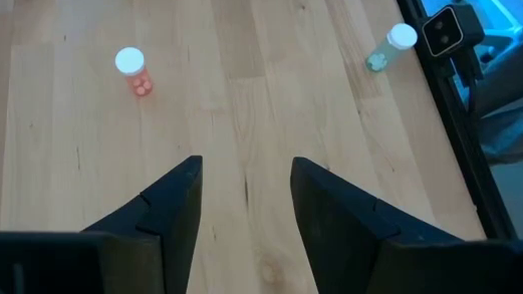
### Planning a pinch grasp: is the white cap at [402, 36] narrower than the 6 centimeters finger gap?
yes

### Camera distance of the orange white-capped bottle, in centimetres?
30.4

